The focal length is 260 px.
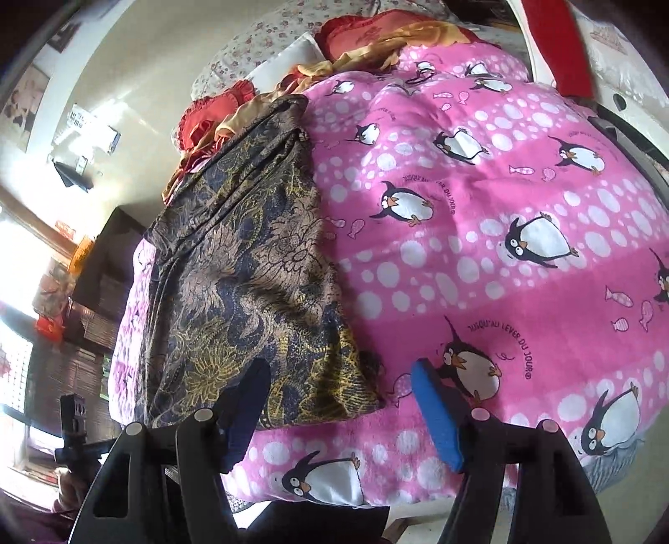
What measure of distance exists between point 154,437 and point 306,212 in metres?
0.237

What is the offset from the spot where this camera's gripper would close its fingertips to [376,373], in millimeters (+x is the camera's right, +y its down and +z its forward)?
(24, 13, 33)

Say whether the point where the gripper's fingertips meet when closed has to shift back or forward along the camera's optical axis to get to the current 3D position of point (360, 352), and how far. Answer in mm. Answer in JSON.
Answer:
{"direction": "forward", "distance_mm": 45}

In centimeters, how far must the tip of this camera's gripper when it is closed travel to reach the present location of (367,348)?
4.8

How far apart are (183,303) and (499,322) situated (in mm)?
387

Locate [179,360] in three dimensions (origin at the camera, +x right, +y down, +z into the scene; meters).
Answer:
(-0.218, 0.087, 0.300)

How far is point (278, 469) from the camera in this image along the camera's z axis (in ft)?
0.446

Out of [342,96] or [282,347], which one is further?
[342,96]

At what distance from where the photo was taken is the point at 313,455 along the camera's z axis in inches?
5.54

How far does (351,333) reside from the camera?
0.170 meters

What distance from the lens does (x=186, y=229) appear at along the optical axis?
1.400 ft

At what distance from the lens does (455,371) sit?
149 millimetres

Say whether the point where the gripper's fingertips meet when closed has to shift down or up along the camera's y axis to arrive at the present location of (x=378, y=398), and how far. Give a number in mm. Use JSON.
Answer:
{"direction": "down", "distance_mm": 26}

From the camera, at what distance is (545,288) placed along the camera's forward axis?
134mm

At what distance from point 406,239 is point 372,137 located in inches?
6.23

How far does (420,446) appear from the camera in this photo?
12.9 cm

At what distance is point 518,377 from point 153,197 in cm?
204.2

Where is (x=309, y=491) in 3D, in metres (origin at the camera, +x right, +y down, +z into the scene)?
(-0.018, 0.123, 0.130)

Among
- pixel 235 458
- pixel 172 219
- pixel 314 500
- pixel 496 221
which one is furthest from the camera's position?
pixel 172 219

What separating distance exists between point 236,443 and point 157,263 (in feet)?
1.693

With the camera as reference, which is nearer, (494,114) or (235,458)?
(235,458)

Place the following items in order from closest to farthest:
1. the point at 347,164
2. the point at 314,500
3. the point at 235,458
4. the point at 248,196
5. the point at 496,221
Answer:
the point at 235,458 < the point at 314,500 < the point at 496,221 < the point at 347,164 < the point at 248,196

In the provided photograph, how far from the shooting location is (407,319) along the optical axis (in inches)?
6.70

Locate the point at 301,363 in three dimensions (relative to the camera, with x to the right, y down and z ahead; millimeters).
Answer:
(-25, 46, 176)

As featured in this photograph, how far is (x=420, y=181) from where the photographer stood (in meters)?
0.211

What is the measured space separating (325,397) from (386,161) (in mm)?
224

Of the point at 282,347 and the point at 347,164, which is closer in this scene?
the point at 282,347
